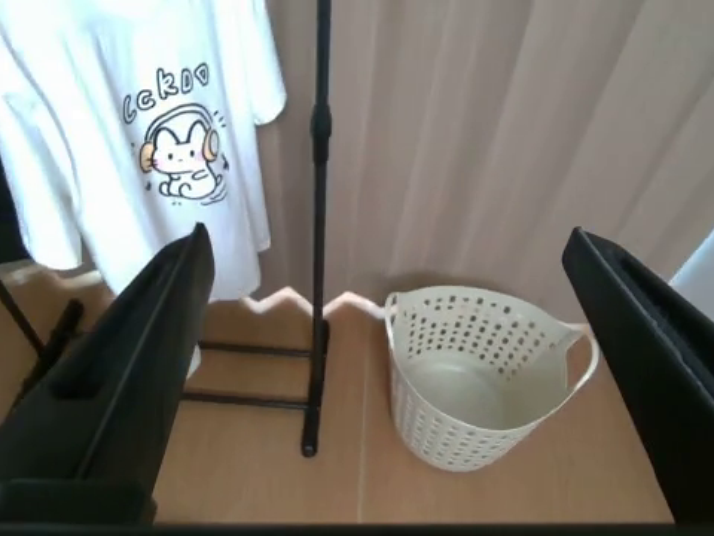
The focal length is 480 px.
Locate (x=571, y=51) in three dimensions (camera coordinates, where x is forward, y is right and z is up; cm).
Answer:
(90.2, 40.7, 40.9)

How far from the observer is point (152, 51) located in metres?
0.641

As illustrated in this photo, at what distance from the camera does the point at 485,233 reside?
1263 millimetres

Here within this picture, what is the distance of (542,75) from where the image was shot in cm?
94.2

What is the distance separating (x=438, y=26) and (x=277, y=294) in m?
0.917

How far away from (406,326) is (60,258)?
2.611ft

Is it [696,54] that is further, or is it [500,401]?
[500,401]

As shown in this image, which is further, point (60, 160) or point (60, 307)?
point (60, 307)

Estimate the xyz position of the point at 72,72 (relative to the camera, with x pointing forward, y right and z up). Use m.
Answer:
(0.537, -0.323, 0.222)

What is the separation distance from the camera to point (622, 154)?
1068 millimetres

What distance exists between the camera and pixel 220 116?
2.647 feet

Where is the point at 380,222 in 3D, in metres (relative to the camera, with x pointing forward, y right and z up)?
(1.250, 0.061, 0.118)

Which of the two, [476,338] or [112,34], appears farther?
[476,338]

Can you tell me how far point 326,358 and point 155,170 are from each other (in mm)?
816

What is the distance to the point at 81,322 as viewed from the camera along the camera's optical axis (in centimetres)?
143.8

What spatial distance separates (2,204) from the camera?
2.272 ft

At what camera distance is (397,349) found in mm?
1232

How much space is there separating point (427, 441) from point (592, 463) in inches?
18.32

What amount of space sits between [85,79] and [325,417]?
96.5cm

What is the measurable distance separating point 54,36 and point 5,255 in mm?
404

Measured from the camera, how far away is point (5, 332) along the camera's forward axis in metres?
1.390

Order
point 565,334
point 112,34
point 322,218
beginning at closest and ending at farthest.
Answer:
point 112,34, point 322,218, point 565,334

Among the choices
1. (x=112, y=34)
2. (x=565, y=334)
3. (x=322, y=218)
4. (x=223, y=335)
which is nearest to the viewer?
(x=112, y=34)
